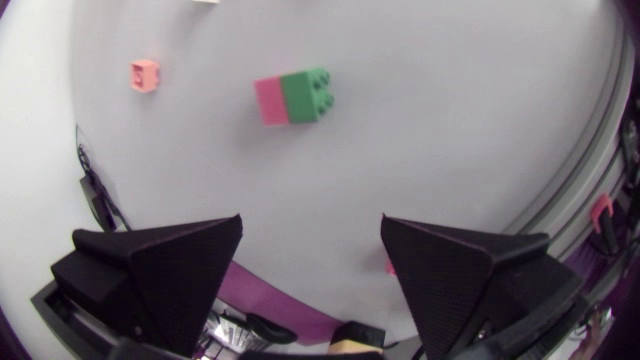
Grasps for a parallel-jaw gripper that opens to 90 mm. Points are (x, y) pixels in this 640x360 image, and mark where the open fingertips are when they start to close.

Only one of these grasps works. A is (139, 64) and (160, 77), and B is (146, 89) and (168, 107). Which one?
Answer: A

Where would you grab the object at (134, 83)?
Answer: [[143, 47], [158, 99]]

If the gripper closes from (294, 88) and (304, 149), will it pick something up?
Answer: No

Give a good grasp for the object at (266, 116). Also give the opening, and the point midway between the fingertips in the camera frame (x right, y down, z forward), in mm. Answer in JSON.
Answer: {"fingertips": [[294, 55], [308, 128]], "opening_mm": 53, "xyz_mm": [-6, -49, 153]}

